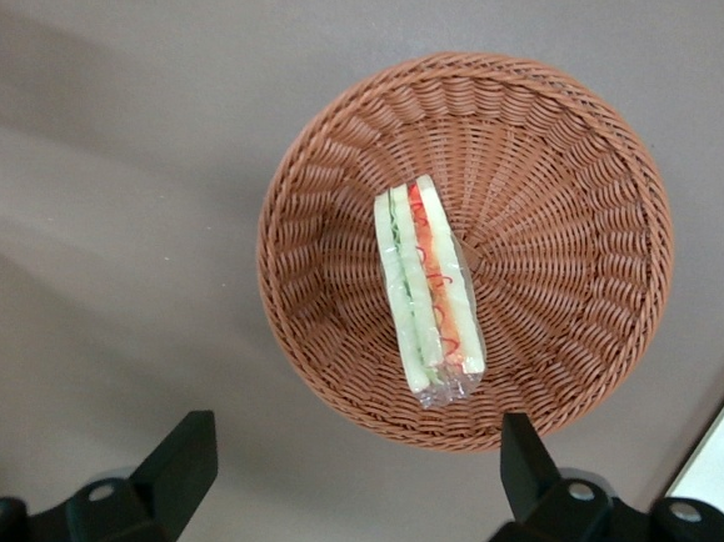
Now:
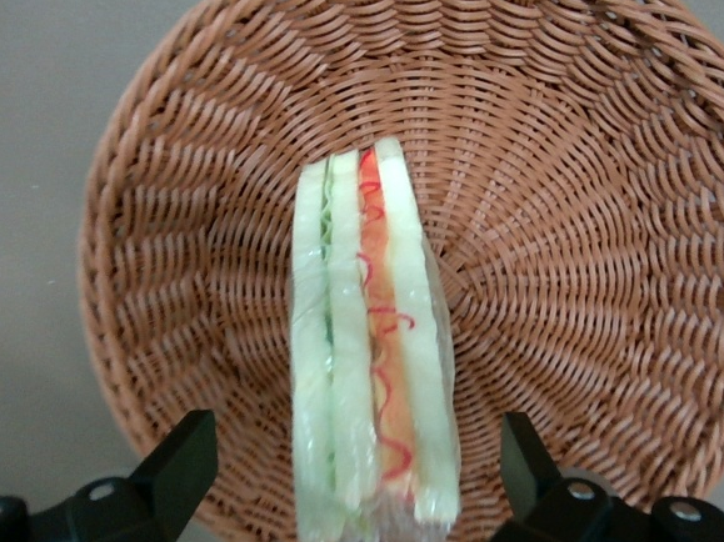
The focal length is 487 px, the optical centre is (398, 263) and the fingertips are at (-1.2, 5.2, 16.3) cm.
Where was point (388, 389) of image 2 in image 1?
[443, 314]
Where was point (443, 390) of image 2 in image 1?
[470, 312]
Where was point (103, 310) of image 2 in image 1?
[274, 294]
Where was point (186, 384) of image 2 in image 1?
[320, 335]
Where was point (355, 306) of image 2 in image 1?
[420, 275]
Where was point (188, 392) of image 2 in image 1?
[322, 340]
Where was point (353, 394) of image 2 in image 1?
[425, 319]
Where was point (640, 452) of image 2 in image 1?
[600, 343]
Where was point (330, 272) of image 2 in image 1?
[403, 259]
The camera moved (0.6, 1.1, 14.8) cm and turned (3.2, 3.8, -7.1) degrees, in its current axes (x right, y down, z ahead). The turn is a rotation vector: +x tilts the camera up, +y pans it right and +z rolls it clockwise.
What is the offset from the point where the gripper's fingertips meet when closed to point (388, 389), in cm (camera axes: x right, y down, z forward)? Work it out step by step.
In image 1: (443, 314)
Lens distortion: small
With the camera's turn undone = (443, 314) rotated by (-3.2, -3.8, 7.1) degrees = (403, 345)
Parallax in y = 345 - 389 = -44 px
Pixels from centre = 345 - 263 = 82 px
Depth = (focal length · move down - pixels from centre · move ahead) / parallax = (487 · 1.1 - 82 · 14.8) / (-44) = (535.7 - 1213.6) / (-44) = -677.9 / (-44) = 15.4 cm
Right of the camera = (x - centre x) · depth / focal length = (388 - 398) · 15.4 / 487 = -0.3 cm
Down from the camera = (y - centre y) · depth / focal length = (389 - 263) · 15.4 / 487 = 4.0 cm
From the fingertips = (right, down, depth) - fingertips = (-0.3, 4.0, 15.4) - (-1.2, 5.2, 16.3) = (0.9, -1.2, -0.9) cm
Would the fingertips close on that exact spot? maybe
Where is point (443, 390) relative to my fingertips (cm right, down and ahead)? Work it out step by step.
In image 1: (470, 312)
Lens distortion: small
With the camera's turn undone = (470, 312) rotated by (-3.2, -3.8, 7.1) degrees = (429, 346)
Parallax in y = 346 - 390 = -44 px
Pixels from centre = 346 - 263 = 83 px
Depth = (focal length · move down - pixels from centre · move ahead) / parallax = (487 · 1.1 - 83 · 14.8) / (-44) = (535.7 - 1228.4) / (-44) = -692.7 / (-44) = 15.7 cm
Right of the camera = (x - centre x) · depth / focal length = (443 - 398) · 15.7 / 487 = 1.5 cm
Down from the camera = (y - centre y) · depth / focal length = (390 - 263) · 15.7 / 487 = 4.1 cm
From the fingertips = (right, down, depth) - fingertips = (1.5, 4.1, 15.7) - (-1.2, 5.2, 16.3) = (2.7, -1.1, -0.6) cm
Would the fingertips close on that exact spot? maybe
